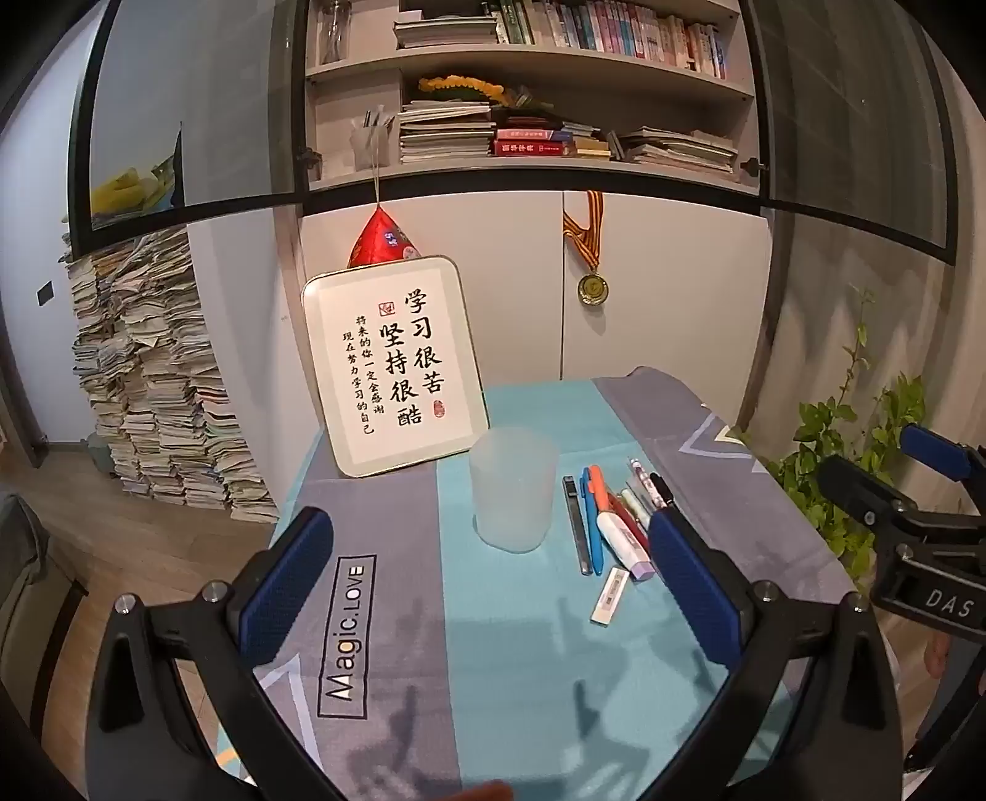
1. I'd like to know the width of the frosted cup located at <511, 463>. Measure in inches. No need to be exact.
~3 inches.
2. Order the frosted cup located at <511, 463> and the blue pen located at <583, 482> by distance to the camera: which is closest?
The frosted cup.
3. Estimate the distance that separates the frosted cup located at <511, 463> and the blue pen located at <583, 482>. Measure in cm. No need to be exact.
~11 centimeters.
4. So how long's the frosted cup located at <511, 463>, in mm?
~112 millimeters.
